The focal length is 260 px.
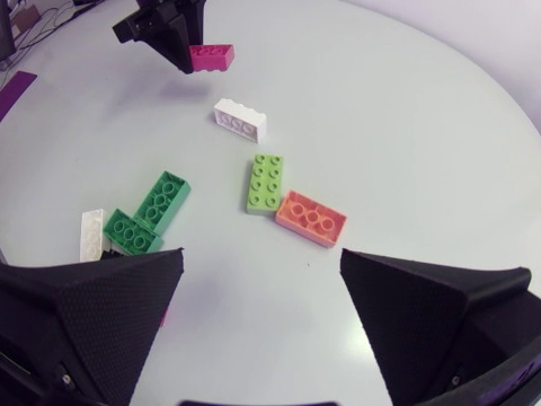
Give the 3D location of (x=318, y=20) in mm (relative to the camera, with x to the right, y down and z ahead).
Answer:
(103, -379, 433)

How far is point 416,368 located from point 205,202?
247 millimetres

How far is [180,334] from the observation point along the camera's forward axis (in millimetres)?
214

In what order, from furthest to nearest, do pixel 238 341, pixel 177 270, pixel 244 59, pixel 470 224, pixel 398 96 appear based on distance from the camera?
1. pixel 244 59
2. pixel 398 96
3. pixel 470 224
4. pixel 238 341
5. pixel 177 270

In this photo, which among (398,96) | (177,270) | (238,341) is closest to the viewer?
(177,270)

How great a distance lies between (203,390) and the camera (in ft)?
0.629

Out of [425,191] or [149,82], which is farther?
[149,82]

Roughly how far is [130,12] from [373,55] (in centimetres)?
65.2

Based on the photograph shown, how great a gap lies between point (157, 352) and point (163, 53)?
310 mm

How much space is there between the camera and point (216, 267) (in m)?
0.242

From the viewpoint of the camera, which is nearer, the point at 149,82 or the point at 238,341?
the point at 238,341

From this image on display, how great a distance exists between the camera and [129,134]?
12.07 inches

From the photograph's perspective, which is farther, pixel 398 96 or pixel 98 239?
pixel 398 96

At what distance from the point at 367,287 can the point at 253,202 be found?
0.170 meters

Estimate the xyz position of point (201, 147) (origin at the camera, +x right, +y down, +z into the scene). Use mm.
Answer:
(-84, -67, 297)

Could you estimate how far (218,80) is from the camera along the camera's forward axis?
0.346 m

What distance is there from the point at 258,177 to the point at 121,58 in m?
0.409

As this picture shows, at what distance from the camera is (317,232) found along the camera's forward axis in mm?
244

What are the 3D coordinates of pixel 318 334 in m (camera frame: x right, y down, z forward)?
(0.045, 0.124, 0.217)

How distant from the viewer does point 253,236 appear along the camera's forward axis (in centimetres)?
25.5

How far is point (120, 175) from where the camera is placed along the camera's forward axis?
28.1 cm

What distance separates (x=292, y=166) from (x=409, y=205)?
14.6cm

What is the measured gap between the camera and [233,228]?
25.8 cm
